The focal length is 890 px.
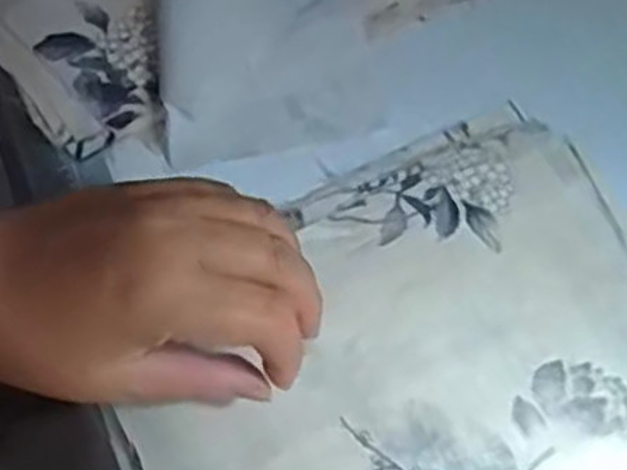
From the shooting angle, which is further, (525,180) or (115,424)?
(525,180)

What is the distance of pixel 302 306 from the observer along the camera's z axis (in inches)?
12.67

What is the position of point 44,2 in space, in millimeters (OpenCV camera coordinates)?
(-130, -112, 417)

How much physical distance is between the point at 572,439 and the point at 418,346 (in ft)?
0.227

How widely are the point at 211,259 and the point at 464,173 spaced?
0.164 m

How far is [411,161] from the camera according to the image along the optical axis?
417mm

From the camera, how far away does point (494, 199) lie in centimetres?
41.1

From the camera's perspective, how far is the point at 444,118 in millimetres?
437

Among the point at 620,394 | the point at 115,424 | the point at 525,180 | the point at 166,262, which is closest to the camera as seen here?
the point at 166,262

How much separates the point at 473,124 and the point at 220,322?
20.0 cm

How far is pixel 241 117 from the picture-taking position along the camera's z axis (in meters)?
0.406

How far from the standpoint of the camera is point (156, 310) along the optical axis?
277 mm

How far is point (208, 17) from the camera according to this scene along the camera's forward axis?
41.9cm

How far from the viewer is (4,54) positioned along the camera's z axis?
40.7cm

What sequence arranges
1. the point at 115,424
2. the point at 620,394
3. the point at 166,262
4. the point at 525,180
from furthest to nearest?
1. the point at 525,180
2. the point at 620,394
3. the point at 115,424
4. the point at 166,262

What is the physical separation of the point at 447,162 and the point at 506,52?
8.3cm

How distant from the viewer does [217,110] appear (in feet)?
1.318

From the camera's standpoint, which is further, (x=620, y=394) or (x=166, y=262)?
(x=620, y=394)

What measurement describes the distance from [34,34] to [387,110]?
0.565 ft

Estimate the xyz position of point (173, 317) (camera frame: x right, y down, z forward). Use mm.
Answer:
(-45, 26, 279)

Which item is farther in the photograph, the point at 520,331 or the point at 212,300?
the point at 520,331

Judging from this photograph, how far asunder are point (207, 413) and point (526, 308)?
14.4 centimetres

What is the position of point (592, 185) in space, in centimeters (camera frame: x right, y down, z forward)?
(12.7, -2.3, 42.6)
